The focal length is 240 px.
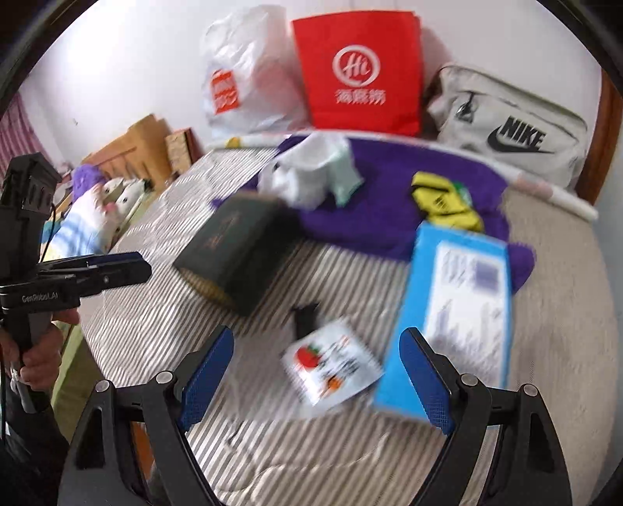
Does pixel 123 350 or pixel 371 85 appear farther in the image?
pixel 371 85

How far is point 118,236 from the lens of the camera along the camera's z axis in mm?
860

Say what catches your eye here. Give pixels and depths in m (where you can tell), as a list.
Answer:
- red paper bag [362, 70]: 0.321 m
- small white packet [331, 366]: 0.180 m
- blue box [456, 315]: 0.141 m
- purple cloth [393, 195]: 0.306 m
- grey Nike bag [510, 129]

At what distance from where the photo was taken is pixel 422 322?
14.5 centimetres

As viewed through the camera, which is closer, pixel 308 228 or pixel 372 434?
pixel 372 434

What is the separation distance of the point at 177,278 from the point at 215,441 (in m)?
0.207

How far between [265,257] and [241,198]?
0.252 ft

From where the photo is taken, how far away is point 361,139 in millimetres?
358

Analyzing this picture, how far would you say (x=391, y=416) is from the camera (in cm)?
15.9

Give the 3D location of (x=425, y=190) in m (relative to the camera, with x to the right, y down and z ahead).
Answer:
(0.133, -0.090, 0.261)

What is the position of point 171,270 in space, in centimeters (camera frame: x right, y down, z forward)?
(-20.2, 0.8, 29.1)

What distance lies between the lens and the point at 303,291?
0.244 metres

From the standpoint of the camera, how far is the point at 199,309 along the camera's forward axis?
248 mm

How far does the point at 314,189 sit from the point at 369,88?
0.863 feet

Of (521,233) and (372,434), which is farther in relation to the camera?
(521,233)

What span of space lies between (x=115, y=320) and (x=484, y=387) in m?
0.406

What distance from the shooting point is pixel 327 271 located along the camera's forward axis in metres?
0.255

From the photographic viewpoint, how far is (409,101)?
340 mm
